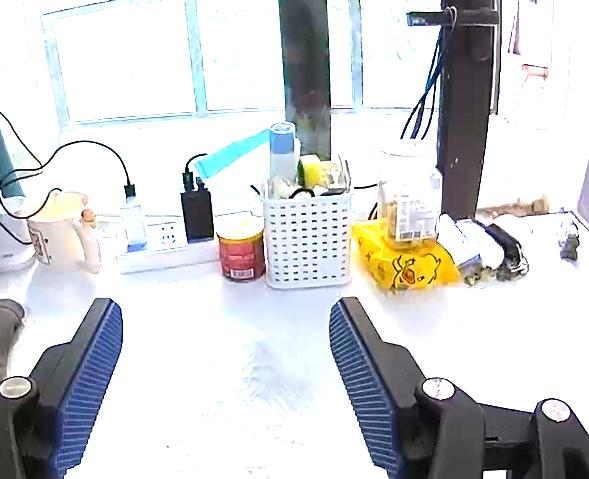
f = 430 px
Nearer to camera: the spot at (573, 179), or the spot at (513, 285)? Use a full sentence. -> Between the spot at (573, 179) and the spot at (513, 285), the lens is nearest to the spot at (513, 285).
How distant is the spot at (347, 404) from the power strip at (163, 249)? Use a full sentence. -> The direct distance between the power strip at (163, 249) and the spot at (347, 404) works out to 30.1 centimetres.
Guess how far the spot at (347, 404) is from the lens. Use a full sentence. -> The distance from the camera to the spot at (347, 404) is 34.7 centimetres.
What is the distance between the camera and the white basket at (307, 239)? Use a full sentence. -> The range from the camera to the white basket at (307, 239) is 45.6 centimetres.
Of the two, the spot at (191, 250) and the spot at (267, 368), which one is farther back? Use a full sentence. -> As for the spot at (191, 250) and the spot at (267, 368), the farther away is the spot at (191, 250).
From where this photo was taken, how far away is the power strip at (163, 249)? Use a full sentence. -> The depth at the power strip at (163, 249) is 51.8 centimetres.
